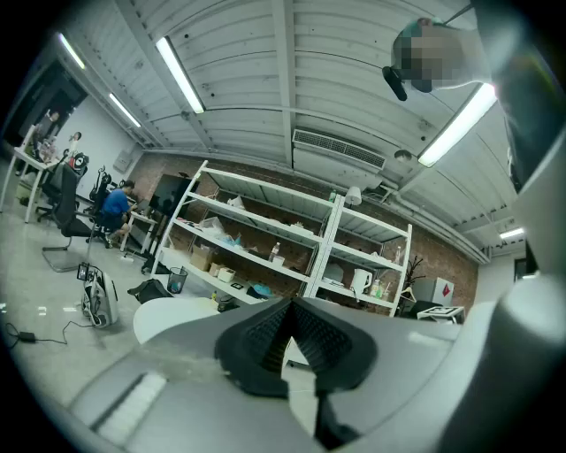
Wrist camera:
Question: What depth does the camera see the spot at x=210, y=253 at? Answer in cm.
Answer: Approx. 139.0 cm.

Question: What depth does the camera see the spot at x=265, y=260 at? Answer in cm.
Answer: Approx. 130.7 cm.

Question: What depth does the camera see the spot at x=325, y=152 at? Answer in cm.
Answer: Approx. 163.8 cm.

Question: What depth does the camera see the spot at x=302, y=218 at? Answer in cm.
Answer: Approx. 200.8 cm.

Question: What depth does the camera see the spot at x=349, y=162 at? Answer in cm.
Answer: Approx. 162.5 cm.

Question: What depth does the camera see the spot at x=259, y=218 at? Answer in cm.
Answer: Approx. 139.3 cm.

